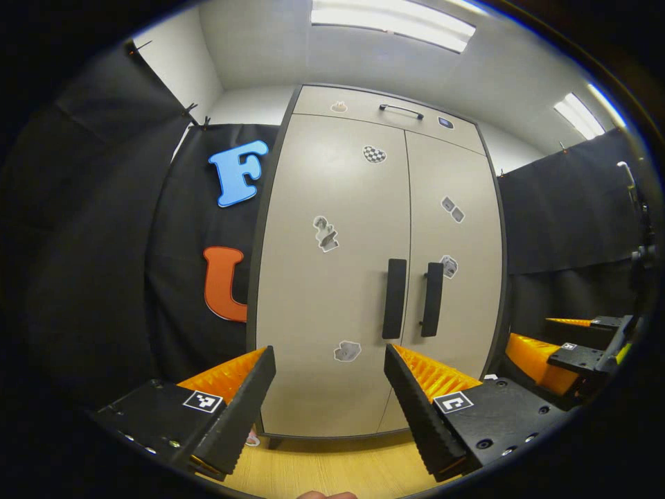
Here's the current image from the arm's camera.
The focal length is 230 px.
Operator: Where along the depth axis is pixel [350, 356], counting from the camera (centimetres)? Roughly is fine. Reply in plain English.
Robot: The z-distance from the camera to pixel [350, 356] is 32 centimetres.
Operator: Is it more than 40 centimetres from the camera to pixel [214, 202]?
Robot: Yes.
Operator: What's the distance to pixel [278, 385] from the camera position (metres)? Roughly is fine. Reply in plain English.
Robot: The camera is separated from pixel [278, 385] by 0.30 metres.
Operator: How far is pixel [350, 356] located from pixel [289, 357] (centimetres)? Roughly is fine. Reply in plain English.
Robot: Straight-line distance, pixel [350, 356] to pixel [289, 357]: 10 centimetres.
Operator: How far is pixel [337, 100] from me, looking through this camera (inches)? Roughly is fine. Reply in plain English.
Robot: Relative to the camera, pixel [337, 100] sits at a depth of 15 inches.
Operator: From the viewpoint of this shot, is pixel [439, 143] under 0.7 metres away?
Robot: Yes.
